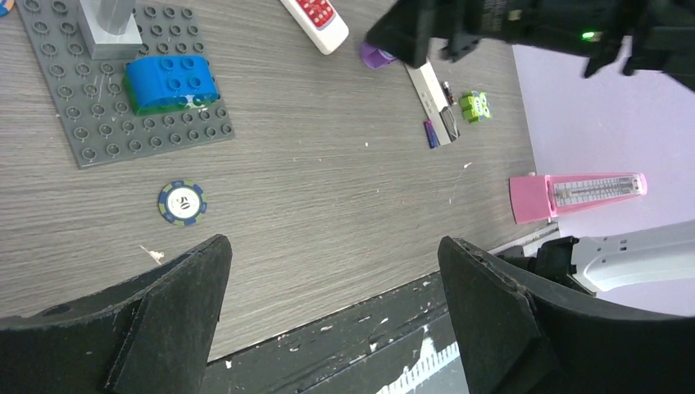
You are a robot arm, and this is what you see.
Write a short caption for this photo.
A robot's black gripper hovers over a wooden tabletop scattered with toys and small objects.
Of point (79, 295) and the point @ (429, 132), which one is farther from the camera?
point @ (429, 132)
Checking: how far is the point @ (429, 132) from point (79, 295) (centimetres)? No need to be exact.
47
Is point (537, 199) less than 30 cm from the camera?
no
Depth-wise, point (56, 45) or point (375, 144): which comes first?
point (56, 45)
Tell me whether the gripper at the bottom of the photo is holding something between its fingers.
No, there is nothing held between the two fingers.
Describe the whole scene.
A wrist-mounted view looks down on a grey wood-grain table, with two dark gripper fingers at the bottom and part of another robotic arm at the upper right. On the table are a grey studded building plate with a blue brick on it, a poker chip, a white object with a red face and a few small colorful items. A pink-handled grater-like tool lies on a pale surface beyond the table's edge.
